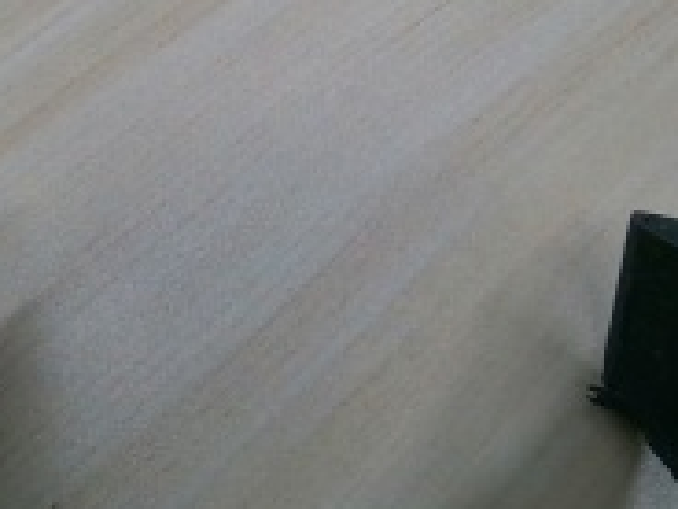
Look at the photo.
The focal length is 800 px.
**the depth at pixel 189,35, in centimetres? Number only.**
13.1

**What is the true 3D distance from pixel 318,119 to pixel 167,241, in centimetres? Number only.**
3.1

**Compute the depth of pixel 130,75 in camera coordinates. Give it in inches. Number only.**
5.0

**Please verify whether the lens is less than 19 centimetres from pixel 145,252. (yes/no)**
yes

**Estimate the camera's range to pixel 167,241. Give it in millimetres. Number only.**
116

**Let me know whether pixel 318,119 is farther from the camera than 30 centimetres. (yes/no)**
no

